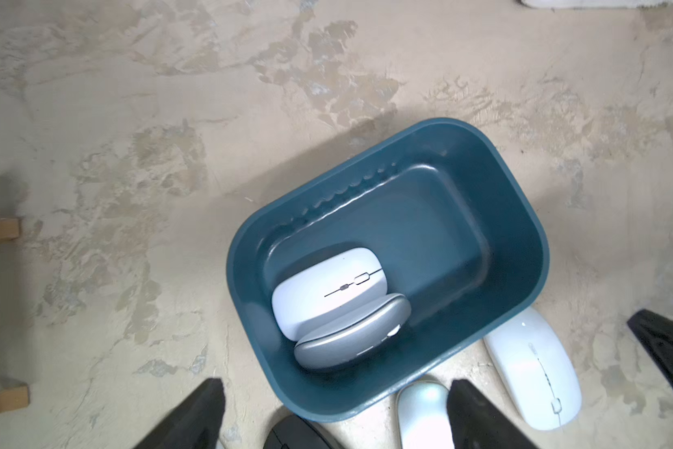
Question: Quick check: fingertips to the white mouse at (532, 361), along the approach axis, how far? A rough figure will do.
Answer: roughly 107 mm

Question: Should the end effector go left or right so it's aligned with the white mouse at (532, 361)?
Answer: right

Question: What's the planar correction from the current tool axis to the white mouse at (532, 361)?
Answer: right 172 mm / down 114 mm

